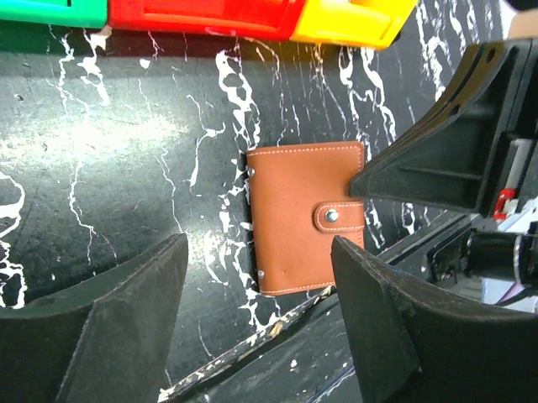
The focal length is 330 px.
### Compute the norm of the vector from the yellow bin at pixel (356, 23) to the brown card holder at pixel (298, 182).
135 mm or so.

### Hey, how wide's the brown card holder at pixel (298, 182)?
That'd be about 80 mm.

